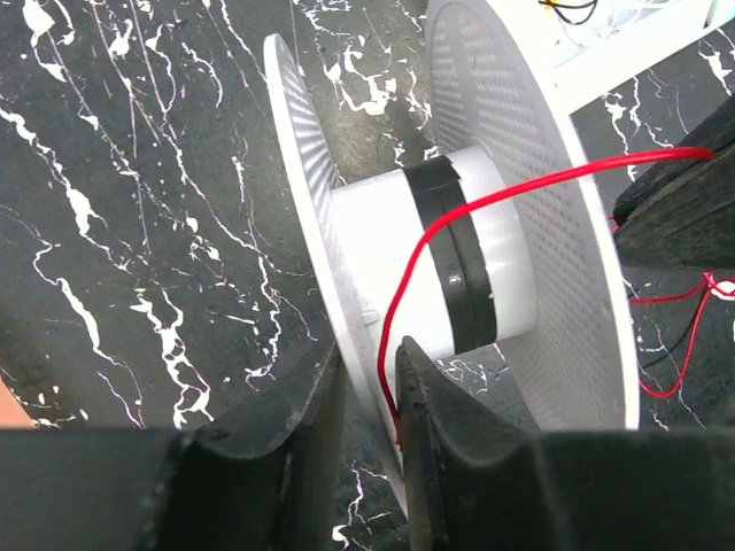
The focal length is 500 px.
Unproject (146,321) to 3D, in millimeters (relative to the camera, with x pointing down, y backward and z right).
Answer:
(30, -316, -140)

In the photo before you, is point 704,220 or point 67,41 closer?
point 704,220

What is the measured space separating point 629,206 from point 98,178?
0.970 ft

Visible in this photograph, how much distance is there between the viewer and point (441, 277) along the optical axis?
166mm

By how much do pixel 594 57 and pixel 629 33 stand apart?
0.074ft

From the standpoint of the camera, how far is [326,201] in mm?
144

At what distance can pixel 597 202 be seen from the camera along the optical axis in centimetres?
11.0

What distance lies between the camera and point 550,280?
149 mm

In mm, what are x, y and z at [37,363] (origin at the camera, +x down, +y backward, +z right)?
(57, -320, -212)

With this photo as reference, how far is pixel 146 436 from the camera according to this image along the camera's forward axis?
0.110ft

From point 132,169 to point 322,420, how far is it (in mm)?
265

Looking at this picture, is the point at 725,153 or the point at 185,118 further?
the point at 185,118

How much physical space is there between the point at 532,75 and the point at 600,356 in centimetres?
7.3

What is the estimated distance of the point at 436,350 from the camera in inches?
7.06

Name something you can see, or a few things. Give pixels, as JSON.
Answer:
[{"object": "red cable", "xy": [541, 183]}]

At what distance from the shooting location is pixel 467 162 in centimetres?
17.2

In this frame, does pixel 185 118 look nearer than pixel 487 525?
No

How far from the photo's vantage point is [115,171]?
11.83 inches
